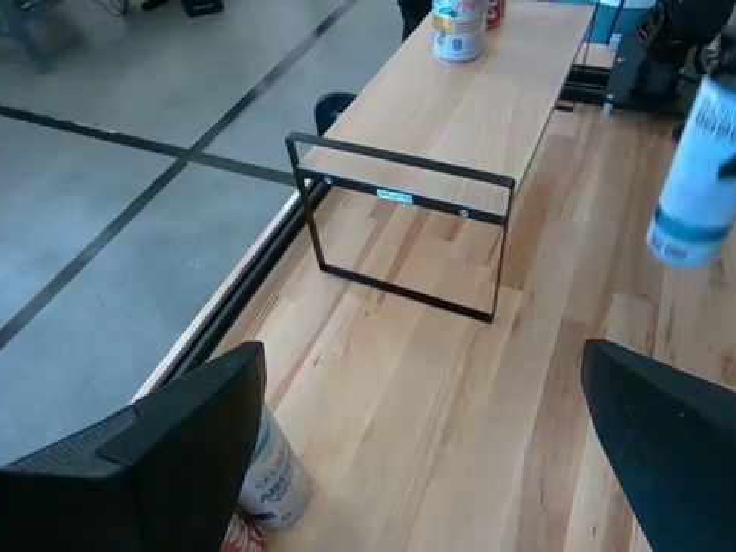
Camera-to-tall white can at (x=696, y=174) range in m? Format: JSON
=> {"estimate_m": 0.3}
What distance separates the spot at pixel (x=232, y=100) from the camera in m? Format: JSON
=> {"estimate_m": 2.6}
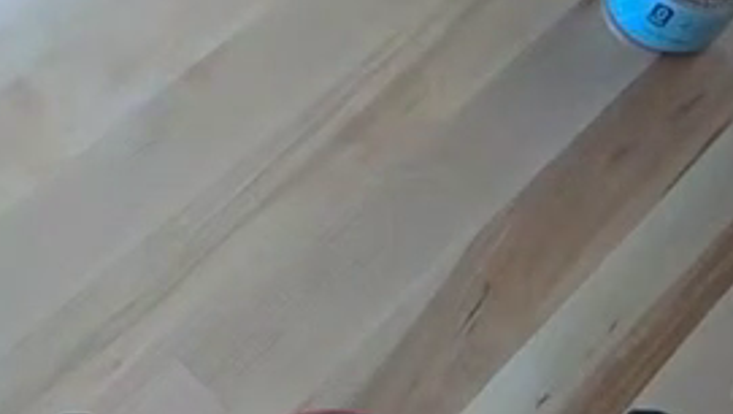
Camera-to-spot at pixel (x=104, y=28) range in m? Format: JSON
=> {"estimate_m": 0.4}
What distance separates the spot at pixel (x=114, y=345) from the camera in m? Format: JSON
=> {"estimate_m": 0.3}
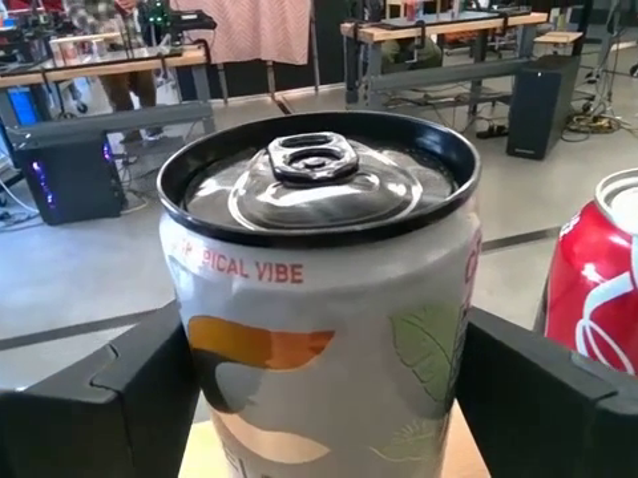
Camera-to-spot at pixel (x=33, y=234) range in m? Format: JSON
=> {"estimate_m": 2.4}
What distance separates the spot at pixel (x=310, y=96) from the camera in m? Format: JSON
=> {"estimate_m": 4.8}
